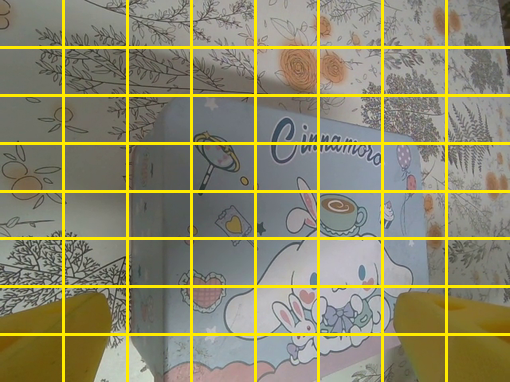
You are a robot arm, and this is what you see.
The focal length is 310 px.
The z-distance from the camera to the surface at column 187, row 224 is 11.8 centimetres.
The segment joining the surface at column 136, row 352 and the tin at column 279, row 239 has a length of 10.8 centimetres.
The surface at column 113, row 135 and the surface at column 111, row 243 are 6.1 centimetres apart.
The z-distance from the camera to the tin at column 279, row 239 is 14.0 centimetres.
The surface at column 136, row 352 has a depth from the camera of 17.2 centimetres.
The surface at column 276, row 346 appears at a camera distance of 13.4 centimetres.
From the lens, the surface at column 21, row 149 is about 15.3 centimetres away.
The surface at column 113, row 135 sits 17.7 centimetres from the camera.
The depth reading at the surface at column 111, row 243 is 17.1 centimetres.
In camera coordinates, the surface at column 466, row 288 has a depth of 37.3 centimetres.
